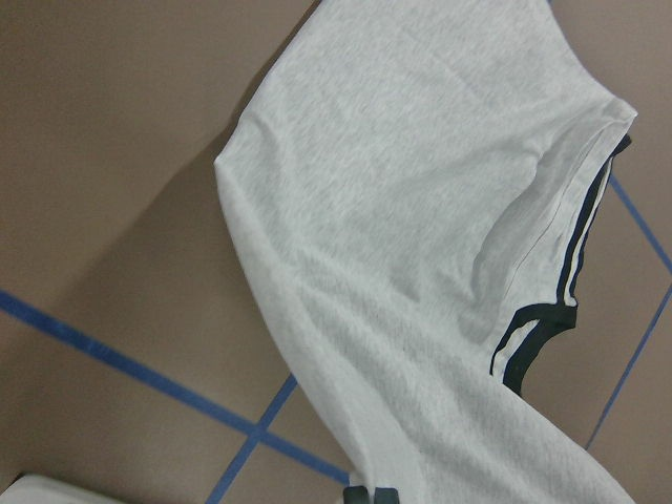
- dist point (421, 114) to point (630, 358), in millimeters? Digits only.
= 427
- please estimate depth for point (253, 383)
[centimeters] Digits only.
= 36.5
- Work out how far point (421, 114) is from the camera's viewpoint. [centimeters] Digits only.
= 38.7
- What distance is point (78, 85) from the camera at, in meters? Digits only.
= 0.286
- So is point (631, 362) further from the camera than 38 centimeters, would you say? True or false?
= true
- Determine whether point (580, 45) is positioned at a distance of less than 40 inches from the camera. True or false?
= true
